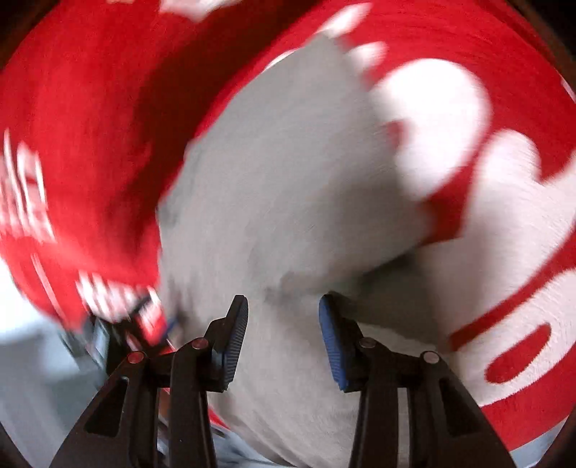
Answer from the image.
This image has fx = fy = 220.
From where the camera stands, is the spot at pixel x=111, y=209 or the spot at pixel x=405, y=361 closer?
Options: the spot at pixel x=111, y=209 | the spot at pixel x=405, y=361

the spot at pixel x=405, y=361

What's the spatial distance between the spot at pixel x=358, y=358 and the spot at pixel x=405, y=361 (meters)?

0.019 m

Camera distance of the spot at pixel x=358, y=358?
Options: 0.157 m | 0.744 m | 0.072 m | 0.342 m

0.072 m

